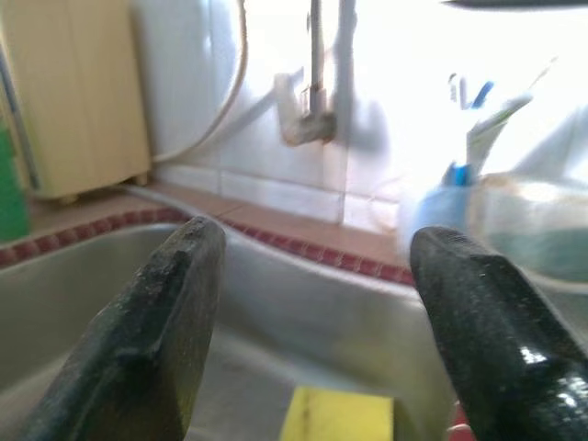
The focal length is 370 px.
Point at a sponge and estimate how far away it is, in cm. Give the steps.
Position in the image: (335, 418)
Edges: (287, 413), (392, 413)
Span in the image = 392 − 287 = 105 px
True span ≈ 9.6 cm
Distance = focal length × true span ÷ span in the image = 370 × 9.6 ÷ 105 = 33.8 cm
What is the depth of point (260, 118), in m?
0.45
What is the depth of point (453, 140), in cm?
26.8
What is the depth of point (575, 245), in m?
0.21
